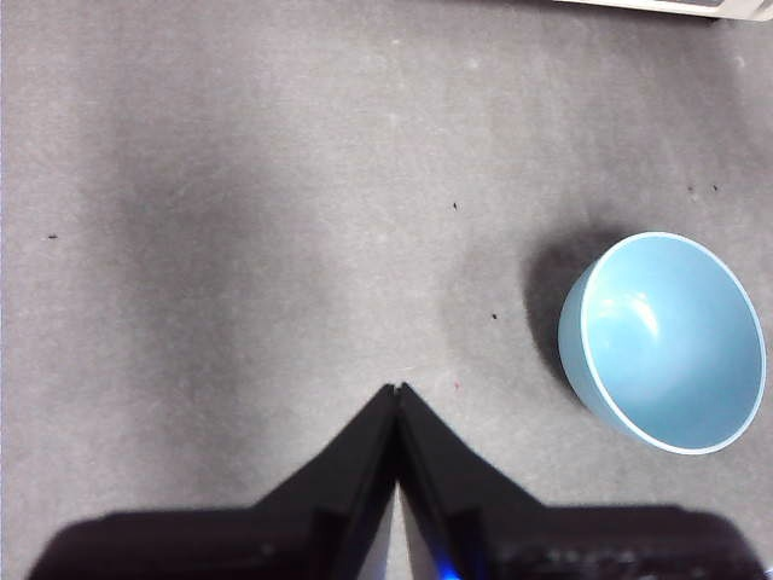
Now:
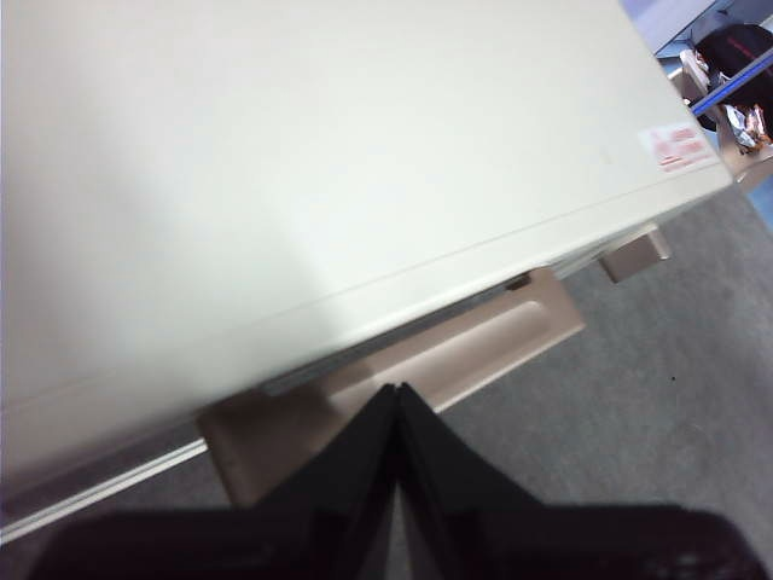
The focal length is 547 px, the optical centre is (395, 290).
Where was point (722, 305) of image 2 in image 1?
out of view
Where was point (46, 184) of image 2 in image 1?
out of view
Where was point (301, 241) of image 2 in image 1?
out of view
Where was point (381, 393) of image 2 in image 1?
on the gripper
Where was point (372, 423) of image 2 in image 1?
on the gripper
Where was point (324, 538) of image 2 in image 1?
on the gripper
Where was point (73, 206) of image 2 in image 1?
out of view
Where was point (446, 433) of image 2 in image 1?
on the gripper
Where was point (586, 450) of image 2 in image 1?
out of view
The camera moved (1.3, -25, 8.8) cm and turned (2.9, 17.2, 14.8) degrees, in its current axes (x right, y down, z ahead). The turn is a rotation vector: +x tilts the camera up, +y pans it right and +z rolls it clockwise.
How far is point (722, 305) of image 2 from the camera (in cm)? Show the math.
In image 1: out of view, so can't triangulate
Estimated depth ≈ 62.3 cm
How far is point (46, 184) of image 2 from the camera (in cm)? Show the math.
In image 1: out of view, so can't triangulate
Estimated depth ≈ 12.3 cm
